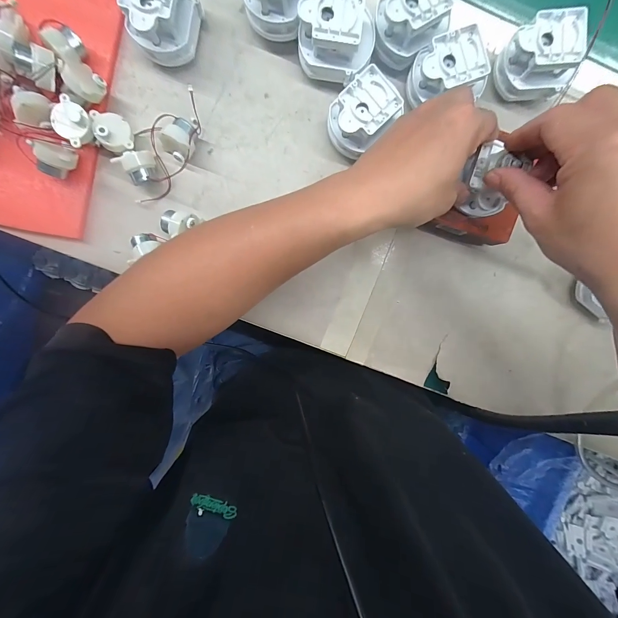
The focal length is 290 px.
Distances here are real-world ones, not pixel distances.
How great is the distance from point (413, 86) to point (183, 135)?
0.737 feet

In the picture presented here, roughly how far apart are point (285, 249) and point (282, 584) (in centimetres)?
18.9

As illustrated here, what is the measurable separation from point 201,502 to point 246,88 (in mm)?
360

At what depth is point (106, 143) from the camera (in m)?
0.27

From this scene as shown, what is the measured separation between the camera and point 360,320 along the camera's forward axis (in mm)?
323

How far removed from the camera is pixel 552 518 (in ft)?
1.73

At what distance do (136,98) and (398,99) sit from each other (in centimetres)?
25.8

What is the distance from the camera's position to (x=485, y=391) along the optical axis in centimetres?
33.2

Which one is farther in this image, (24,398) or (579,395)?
(579,395)

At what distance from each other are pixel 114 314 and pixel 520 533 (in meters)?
0.32

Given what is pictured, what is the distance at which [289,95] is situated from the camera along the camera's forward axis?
0.973 ft

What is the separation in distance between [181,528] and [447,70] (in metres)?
0.39

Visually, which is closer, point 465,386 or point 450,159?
point 450,159

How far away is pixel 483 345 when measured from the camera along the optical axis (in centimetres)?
33.2

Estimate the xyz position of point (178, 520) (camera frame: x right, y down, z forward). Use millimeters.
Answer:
(-72, 117, 160)

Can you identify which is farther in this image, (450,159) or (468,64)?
(468,64)

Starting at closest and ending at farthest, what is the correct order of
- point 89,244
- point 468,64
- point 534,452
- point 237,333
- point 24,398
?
point 24,398, point 468,64, point 89,244, point 237,333, point 534,452

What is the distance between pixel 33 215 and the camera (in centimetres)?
28.9

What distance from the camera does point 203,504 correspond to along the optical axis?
17.1cm

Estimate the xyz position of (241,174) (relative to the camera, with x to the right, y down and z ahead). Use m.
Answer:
(-0.071, -0.140, 0.303)

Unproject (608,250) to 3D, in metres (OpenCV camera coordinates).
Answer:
(0.175, -0.034, 0.170)

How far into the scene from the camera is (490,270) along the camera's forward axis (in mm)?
321

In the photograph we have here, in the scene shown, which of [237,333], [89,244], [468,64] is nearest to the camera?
[468,64]
